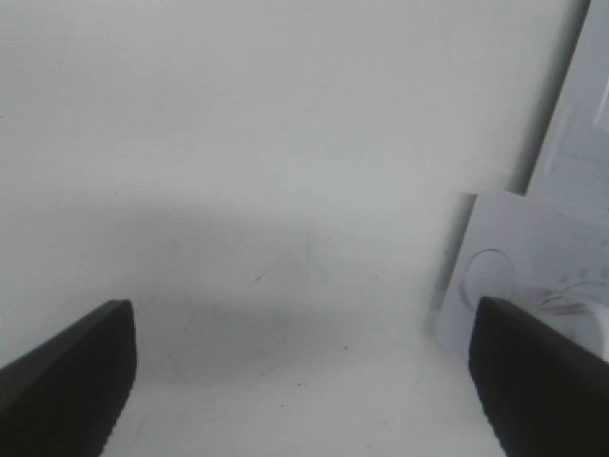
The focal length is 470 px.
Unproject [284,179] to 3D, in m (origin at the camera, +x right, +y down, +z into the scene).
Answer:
(-0.011, -0.017, 0.256)

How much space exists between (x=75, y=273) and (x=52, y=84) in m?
0.089

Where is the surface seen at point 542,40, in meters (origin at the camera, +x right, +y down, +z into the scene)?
(0.143, -0.101, 0.288)

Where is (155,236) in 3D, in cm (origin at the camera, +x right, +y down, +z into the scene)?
(-7.5, 1.3, 24.1)

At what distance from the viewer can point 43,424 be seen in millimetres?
79

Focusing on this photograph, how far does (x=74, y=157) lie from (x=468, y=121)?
216 millimetres

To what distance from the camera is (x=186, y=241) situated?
24.7 centimetres

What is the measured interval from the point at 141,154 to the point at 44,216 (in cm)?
5.2

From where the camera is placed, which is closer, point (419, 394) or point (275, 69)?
point (275, 69)

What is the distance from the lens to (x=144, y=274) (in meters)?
0.244

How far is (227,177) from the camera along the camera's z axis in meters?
0.246

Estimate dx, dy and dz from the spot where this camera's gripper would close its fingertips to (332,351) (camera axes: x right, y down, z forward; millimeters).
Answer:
(17, 57, 175)

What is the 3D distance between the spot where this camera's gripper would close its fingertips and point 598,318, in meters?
0.135

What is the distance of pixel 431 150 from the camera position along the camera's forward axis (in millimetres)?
283

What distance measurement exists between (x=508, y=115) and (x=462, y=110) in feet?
0.109

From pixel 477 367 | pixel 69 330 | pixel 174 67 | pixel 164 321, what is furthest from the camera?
pixel 164 321

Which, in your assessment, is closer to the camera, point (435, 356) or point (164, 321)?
point (164, 321)

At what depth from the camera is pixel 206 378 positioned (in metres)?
0.270

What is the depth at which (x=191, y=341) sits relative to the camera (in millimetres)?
261

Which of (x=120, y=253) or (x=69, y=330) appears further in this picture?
(x=120, y=253)

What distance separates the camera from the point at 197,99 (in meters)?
0.231

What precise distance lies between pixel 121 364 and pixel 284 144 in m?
0.161

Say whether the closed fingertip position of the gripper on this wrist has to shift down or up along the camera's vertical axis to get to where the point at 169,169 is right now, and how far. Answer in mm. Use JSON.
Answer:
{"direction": "up", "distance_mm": 51}

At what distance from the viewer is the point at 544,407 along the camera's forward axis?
0.091m

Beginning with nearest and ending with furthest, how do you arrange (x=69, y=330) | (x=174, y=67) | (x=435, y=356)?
1. (x=69, y=330)
2. (x=174, y=67)
3. (x=435, y=356)

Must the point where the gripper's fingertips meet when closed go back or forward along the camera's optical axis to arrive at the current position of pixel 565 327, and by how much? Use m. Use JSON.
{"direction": "forward", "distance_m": 0.077}

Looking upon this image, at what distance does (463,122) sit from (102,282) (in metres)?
0.220
